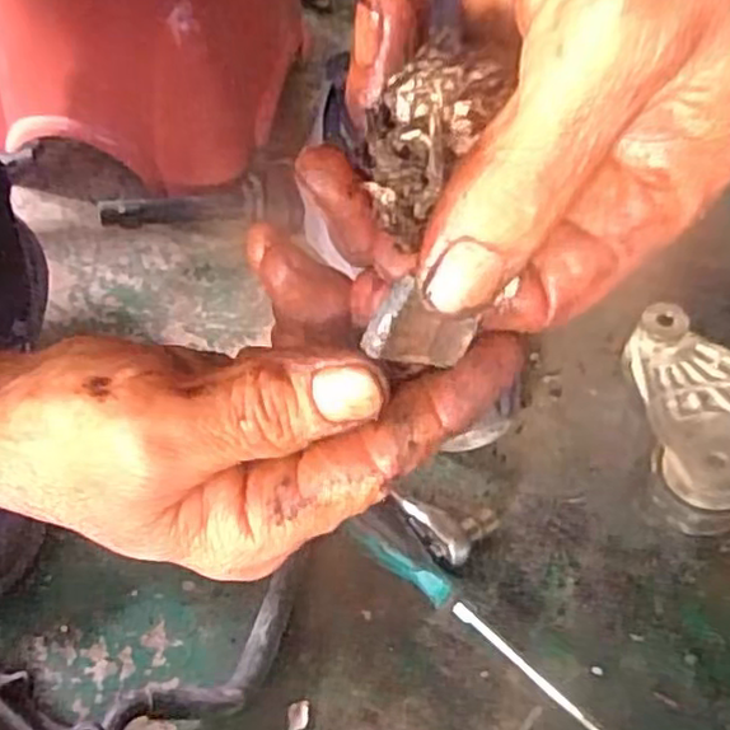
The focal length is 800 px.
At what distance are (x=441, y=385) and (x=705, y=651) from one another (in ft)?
1.313

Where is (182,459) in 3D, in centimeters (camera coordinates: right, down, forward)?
(-4.2, 2.2, 18.1)

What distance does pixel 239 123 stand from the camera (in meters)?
0.631

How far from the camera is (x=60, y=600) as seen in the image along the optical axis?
0.465 meters

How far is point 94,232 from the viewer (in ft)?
2.091

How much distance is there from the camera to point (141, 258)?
62.4 centimetres

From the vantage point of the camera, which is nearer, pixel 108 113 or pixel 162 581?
pixel 162 581

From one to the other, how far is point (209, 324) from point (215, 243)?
7.1 cm

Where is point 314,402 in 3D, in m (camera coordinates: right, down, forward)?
(-0.013, 0.010, 0.190)

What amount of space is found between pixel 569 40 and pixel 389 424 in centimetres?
8.0

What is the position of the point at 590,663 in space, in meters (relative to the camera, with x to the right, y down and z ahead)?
(0.137, 0.185, 0.485)

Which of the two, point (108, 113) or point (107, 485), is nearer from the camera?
point (107, 485)

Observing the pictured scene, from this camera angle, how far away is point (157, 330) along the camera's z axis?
0.591 m

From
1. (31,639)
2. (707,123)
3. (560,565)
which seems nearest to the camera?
(707,123)

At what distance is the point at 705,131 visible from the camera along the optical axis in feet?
0.582

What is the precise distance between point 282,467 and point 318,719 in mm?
307

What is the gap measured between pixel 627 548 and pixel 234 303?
0.324 m

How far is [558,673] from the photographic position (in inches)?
18.74

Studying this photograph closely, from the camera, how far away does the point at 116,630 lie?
45.4 centimetres

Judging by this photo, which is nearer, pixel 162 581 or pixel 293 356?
pixel 293 356

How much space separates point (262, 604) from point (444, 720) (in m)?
0.129

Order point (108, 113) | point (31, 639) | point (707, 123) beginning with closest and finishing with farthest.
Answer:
point (707, 123), point (31, 639), point (108, 113)

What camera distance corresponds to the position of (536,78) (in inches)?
6.43
